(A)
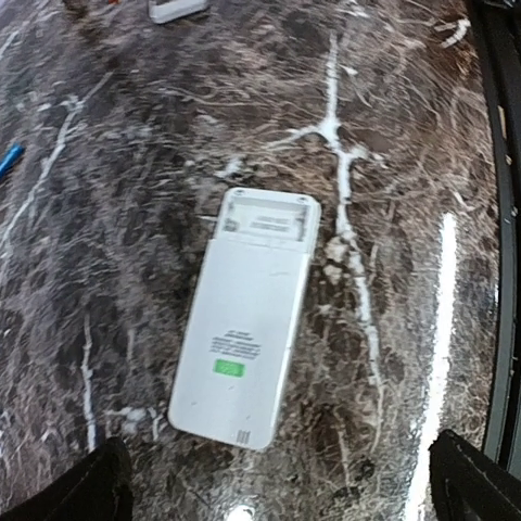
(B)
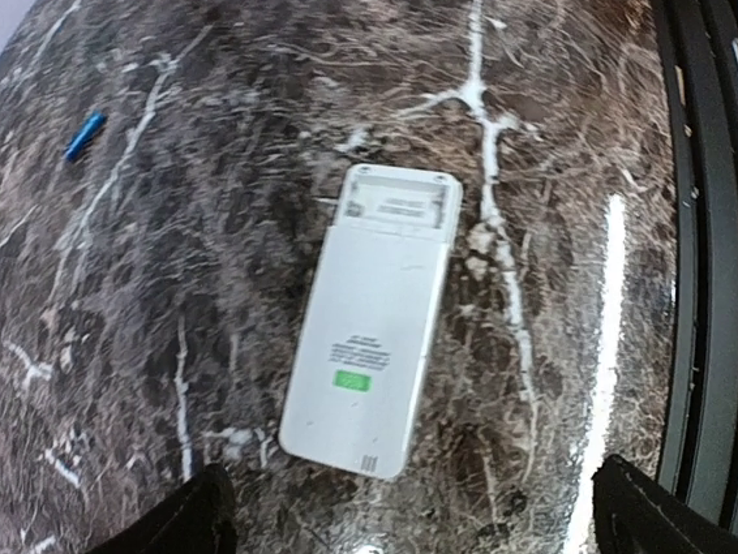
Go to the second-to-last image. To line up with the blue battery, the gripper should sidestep left.
